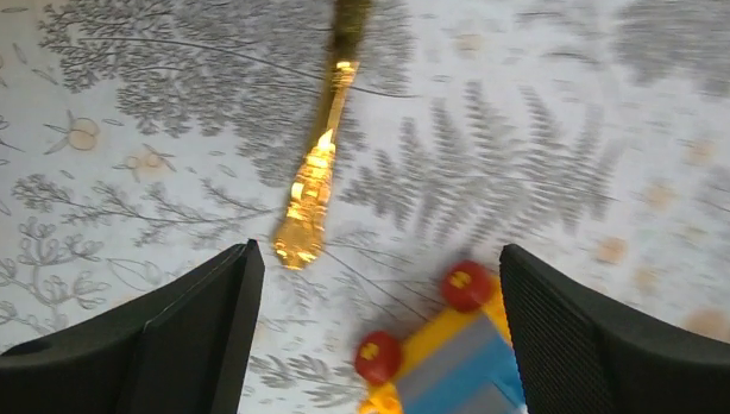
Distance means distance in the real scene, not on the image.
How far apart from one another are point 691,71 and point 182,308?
29.1cm

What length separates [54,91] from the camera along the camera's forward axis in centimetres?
21.7

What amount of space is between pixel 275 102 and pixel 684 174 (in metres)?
0.242

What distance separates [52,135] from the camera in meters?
0.224

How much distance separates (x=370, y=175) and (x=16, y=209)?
0.162 metres

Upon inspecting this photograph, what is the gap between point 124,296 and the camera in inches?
10.24

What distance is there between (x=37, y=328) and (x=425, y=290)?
0.652 feet

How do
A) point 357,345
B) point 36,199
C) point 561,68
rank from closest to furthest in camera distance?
point 36,199 → point 561,68 → point 357,345

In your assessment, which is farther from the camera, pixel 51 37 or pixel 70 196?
pixel 70 196

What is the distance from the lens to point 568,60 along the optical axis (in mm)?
254

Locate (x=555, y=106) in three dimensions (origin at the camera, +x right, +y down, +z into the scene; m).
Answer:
(0.101, -0.053, 0.263)

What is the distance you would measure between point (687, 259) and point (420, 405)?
0.676 ft

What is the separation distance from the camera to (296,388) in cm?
30.4

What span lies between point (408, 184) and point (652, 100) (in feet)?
0.474

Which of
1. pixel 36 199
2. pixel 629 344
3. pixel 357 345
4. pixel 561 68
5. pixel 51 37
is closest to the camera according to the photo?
pixel 629 344

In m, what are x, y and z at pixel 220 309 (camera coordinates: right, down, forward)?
(-0.031, 0.022, 0.114)

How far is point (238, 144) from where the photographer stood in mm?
240

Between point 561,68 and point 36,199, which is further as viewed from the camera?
point 561,68

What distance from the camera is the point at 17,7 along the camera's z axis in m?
0.203

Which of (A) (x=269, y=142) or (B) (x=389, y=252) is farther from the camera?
(B) (x=389, y=252)

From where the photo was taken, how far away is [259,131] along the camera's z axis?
24.0 centimetres

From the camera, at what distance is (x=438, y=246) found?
0.930 ft

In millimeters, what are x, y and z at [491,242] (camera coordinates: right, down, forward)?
(72, 20, 290)
